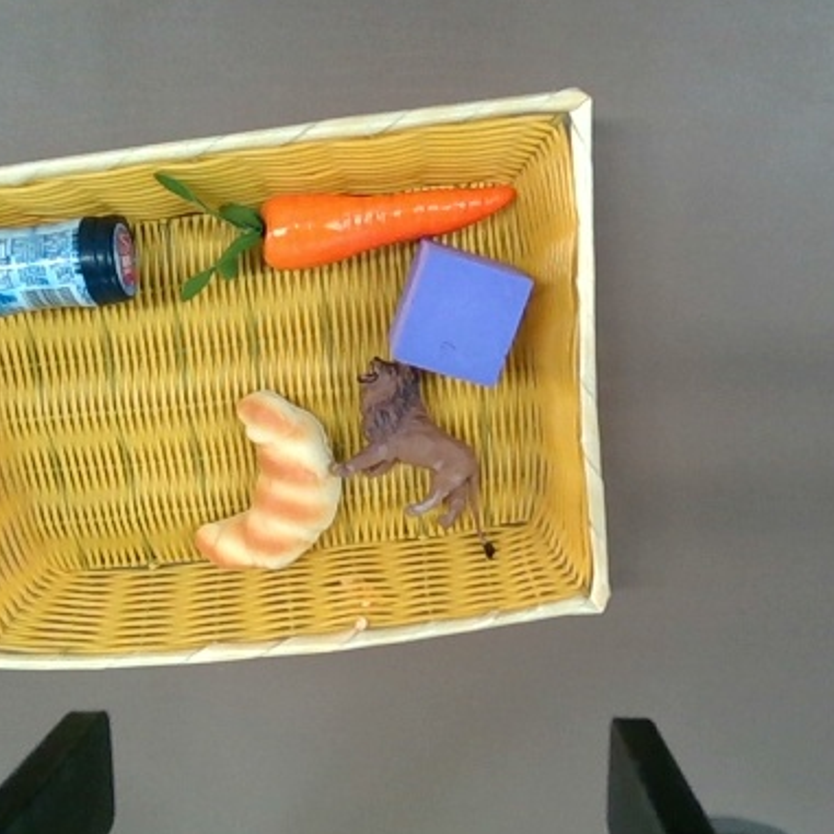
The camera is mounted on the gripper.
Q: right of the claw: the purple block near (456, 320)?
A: Yes
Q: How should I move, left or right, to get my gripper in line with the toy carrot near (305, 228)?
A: Left
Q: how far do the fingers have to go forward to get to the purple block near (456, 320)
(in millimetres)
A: 299 millimetres
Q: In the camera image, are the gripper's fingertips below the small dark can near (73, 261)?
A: Yes
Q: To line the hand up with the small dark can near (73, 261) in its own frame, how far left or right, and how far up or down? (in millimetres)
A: Left: 173 millimetres and up: 114 millimetres
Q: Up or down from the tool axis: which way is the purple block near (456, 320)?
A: Up
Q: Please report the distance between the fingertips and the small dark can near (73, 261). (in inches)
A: 14.3 inches
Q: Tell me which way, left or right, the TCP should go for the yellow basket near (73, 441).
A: Left
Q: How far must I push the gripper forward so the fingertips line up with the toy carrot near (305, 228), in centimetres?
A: 31.0 centimetres
